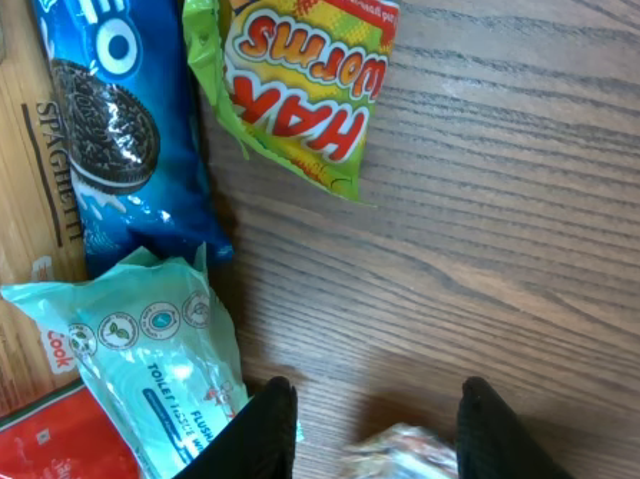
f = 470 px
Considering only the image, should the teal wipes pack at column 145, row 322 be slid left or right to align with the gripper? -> right
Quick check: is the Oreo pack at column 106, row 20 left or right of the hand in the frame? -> left
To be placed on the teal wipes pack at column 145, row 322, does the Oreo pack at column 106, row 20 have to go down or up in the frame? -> down
